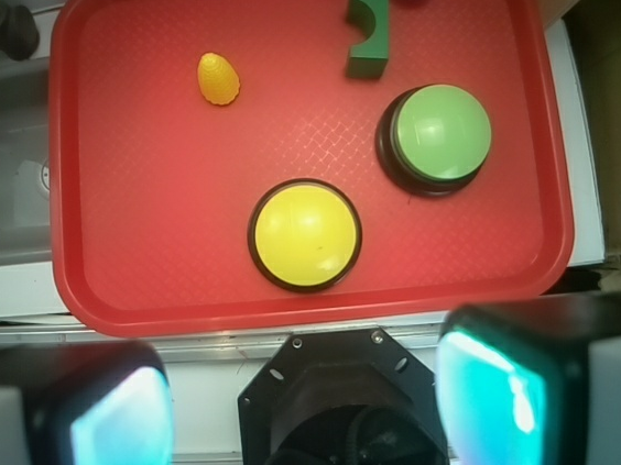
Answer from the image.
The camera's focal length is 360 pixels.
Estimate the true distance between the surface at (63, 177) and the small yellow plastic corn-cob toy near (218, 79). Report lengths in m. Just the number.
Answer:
0.147
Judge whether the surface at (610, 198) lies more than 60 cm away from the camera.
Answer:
no
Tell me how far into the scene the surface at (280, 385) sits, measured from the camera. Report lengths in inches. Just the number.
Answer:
10.1
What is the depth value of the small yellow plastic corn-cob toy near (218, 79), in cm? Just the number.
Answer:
26.6
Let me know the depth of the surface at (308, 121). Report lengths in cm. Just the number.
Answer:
29.4
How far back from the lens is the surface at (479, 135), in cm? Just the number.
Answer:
26.4
